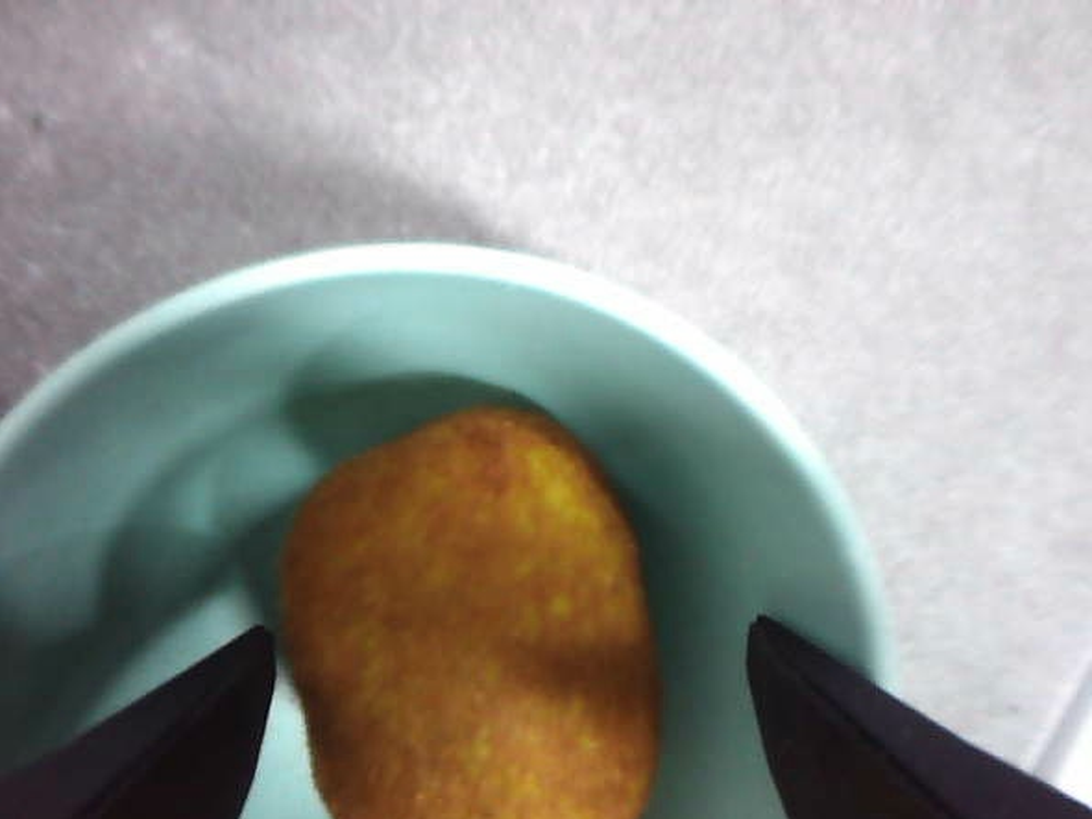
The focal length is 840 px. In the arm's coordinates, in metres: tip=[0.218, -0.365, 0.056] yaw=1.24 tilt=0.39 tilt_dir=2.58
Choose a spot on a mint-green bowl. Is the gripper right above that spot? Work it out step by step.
Mint-green bowl: pixel (100, 546)
Going straight down, the gripper lands at: (521, 646)
Error right in the image ≈ -0.060 m
Error up in the image ≈ 0.015 m
Image right, in the arm's axes = (cos(yaw), sin(yaw)) = (cos(1.24), sin(1.24)) = (0.325, 0.946)
Image up, in the arm's axes = (-sin(yaw), cos(yaw)) = (-0.946, 0.325)
Move = error right × image right + error up × image up = -0.060 × (0.325, 0.946) + 0.015 × (-0.946, 0.325) = (-0.034, -0.052) m
New position = tip + move = (0.218, -0.365) + (-0.034, -0.052) = (0.184, -0.417) m
Distance to move = √((-0.034)² + (-0.052)²) = 0.062 m
Lined up (within 0.02 m)? 0.062 ≥ 0.02, so no
